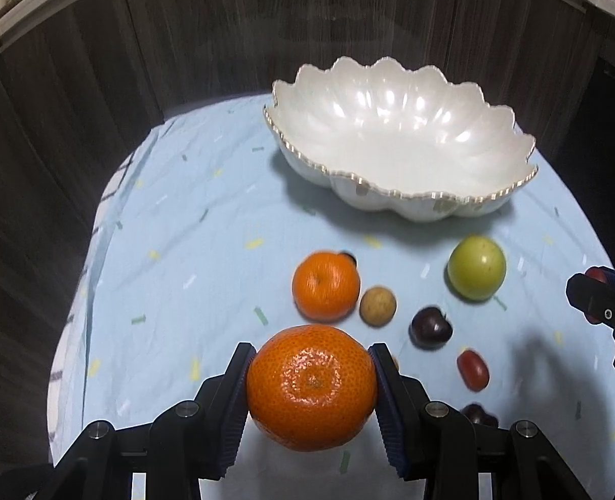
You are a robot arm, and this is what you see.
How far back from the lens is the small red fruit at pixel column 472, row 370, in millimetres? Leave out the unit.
178
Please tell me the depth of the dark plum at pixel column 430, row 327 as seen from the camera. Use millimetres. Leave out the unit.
193
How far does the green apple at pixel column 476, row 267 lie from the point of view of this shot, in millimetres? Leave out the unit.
202
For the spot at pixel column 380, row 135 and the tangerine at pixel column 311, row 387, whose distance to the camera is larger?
spot at pixel column 380, row 135
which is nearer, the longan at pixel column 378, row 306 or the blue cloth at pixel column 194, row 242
longan
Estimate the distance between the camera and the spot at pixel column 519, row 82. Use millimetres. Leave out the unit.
519
